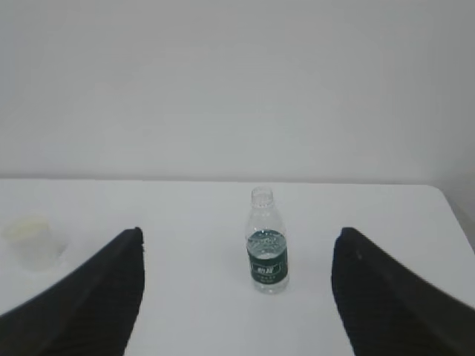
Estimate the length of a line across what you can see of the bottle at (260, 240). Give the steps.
True size ≈ 5.5 cm
Opposite edges: (247, 242), (285, 238)
Apparent size = √((285 − 247)² + (242 − 238)²) = 38 px
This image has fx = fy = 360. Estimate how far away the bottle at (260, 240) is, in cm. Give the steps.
Distance from the camera = focal length × true size / apparent size = 360 × 5.5 / 38 = 52.1 cm
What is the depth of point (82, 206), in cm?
78.3
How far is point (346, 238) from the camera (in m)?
0.107
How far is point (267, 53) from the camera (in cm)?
63.7
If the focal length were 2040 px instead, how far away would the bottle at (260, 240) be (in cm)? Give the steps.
Distance from the camera = focal length × true size / apparent size = 2040 × 5.5 / 38 = 295.3 cm
